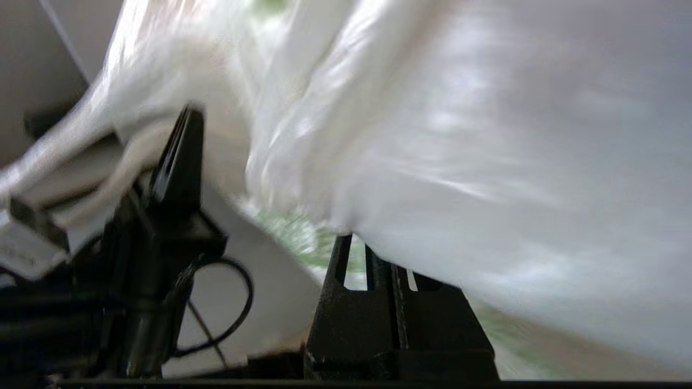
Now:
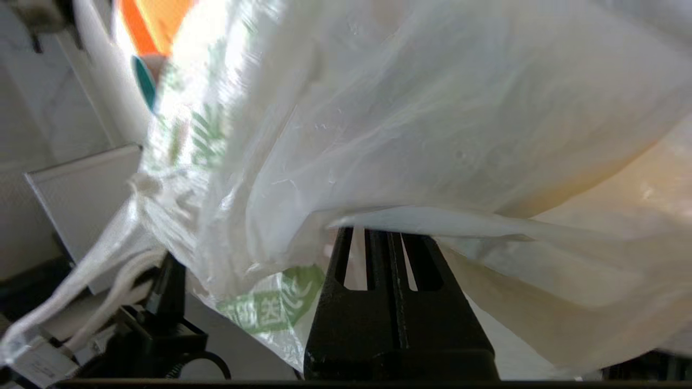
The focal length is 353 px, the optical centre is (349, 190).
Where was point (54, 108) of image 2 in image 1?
out of view
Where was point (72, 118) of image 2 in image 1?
out of view
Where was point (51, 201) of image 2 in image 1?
[66, 28]
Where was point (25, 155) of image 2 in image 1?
out of view
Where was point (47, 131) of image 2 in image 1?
out of view
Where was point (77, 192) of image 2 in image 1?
[94, 22]
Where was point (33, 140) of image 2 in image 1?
out of view
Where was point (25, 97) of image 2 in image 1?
out of view
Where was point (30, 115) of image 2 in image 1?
out of view
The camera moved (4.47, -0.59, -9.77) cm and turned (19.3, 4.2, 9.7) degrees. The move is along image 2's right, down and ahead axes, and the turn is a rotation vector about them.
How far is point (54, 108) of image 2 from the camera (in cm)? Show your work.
In image 1: out of view, so can't triangulate
Depth by eye ≈ 109.8 cm
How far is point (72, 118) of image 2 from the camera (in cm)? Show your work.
In image 1: out of view, so can't triangulate
Depth by eye ≈ 113.0 cm
